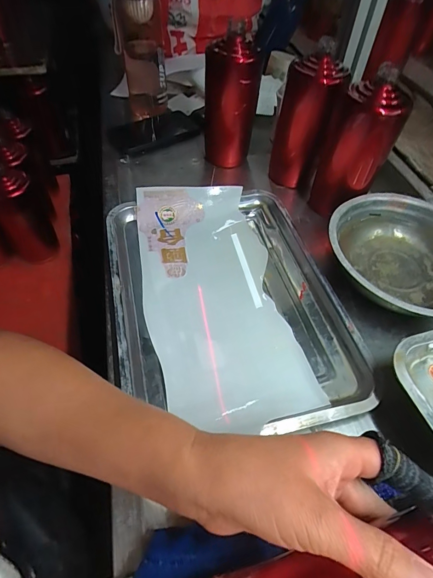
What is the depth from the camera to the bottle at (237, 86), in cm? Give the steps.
Opposite edges: (234, 21), (234, 168)
Real span parallel to the image plane ≈ 23.4 cm
Apparent span = 168 − 21 = 147 px
Focal length ≈ 330 px
Distance = focal length × real span / apparent span = 330 × 23.4 / 147 = 52.5 cm
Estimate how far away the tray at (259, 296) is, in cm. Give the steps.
Opposite edges: (116, 337), (361, 338)
Real span parallel to the image plane ≈ 29.8 cm
Apparent span = √((361 − 116)² + (338 − 337)²) = 245 px
Distance = focal length × real span / apparent span = 330 × 29.8 / 245 = 40.1 cm
